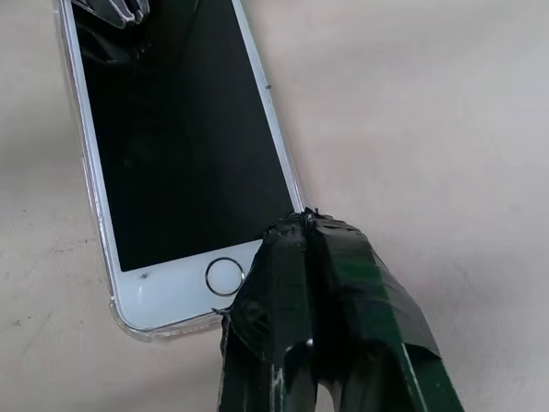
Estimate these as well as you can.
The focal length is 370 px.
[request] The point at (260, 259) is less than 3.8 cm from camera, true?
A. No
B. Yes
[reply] A
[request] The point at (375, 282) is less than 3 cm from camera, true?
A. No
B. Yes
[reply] A
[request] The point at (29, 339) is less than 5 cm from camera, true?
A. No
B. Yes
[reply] A
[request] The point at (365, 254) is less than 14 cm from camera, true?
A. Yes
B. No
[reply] A
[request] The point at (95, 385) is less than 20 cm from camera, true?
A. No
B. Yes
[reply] B
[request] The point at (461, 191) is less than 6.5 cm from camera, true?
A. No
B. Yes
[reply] A
